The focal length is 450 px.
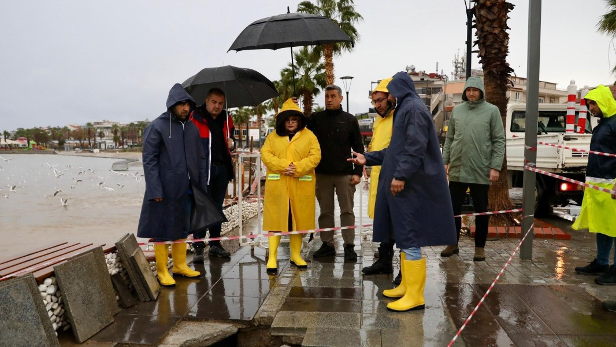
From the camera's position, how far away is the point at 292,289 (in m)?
4.20

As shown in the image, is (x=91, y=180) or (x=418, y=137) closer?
(x=418, y=137)

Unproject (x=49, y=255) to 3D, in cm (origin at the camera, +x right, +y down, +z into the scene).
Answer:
(-216, 68, 376)

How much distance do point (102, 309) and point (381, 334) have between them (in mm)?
2083

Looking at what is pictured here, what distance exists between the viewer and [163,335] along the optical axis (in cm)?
322

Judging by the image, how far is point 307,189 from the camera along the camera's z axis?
191 inches

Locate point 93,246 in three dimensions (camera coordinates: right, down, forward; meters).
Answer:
(-1.83, 0.62, 3.85)

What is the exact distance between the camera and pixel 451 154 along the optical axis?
521cm

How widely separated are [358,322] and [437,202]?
1113 millimetres

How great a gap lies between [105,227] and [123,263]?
33.8 feet

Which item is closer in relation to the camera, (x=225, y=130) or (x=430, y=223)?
(x=430, y=223)

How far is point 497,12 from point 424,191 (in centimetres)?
493

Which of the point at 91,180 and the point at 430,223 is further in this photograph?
the point at 91,180

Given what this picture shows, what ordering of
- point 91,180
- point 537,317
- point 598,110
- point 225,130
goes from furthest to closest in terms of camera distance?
point 91,180, point 225,130, point 598,110, point 537,317

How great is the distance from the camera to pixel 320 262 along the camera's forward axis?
526 cm

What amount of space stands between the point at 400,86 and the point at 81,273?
2873 mm

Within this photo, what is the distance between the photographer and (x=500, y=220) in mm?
7267

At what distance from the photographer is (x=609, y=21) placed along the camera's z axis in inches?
717

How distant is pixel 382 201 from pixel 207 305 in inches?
67.9

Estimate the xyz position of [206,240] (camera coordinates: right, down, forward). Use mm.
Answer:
(-1069, 699, 4725)

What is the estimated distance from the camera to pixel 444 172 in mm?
3604

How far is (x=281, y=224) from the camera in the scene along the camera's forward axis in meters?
4.86

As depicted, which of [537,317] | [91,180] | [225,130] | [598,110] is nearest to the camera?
[537,317]
